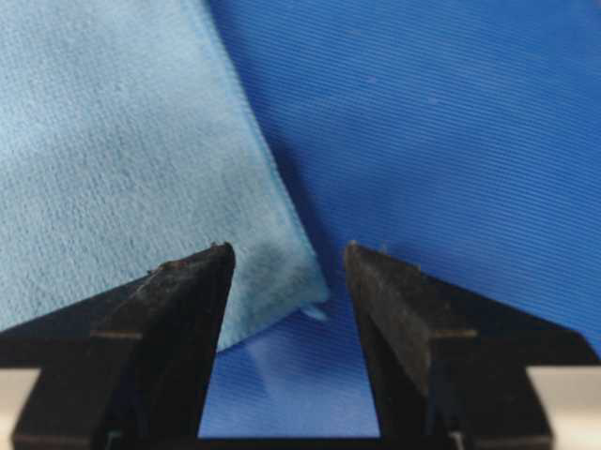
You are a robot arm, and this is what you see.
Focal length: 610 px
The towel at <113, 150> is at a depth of 19 cm.
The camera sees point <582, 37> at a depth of 21 cm.
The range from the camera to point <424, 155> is 20 cm.
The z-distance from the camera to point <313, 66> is 20 cm.
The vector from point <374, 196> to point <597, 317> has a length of 8 cm.
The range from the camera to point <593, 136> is 20 cm.
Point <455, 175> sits 20 cm from the camera.
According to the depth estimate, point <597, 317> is 20 cm from the camera.
